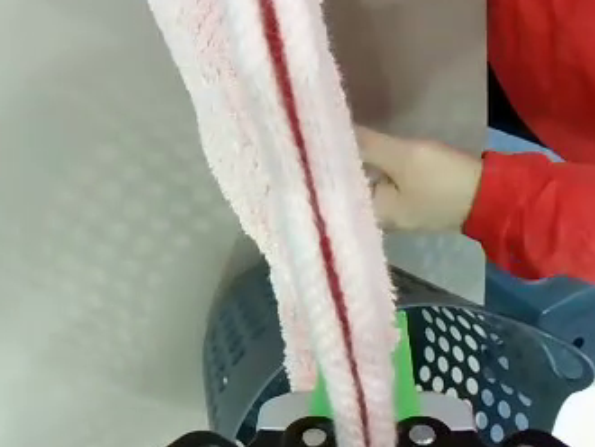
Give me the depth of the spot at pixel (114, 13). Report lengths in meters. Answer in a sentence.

In camera coordinates, the spot at pixel (114, 13) has a depth of 0.462 meters.

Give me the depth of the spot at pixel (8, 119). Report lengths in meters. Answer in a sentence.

In camera coordinates, the spot at pixel (8, 119) has a depth of 0.461 meters.

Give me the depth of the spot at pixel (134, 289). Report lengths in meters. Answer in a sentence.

In camera coordinates, the spot at pixel (134, 289) has a depth of 0.527 meters.

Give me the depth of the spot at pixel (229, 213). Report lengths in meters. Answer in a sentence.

In camera coordinates, the spot at pixel (229, 213) has a depth of 0.534 meters.

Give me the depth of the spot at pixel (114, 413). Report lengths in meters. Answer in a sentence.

In camera coordinates, the spot at pixel (114, 413) has a depth of 0.554 meters.

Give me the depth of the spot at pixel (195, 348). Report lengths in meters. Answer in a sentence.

In camera coordinates, the spot at pixel (195, 348) has a depth of 0.560 meters.

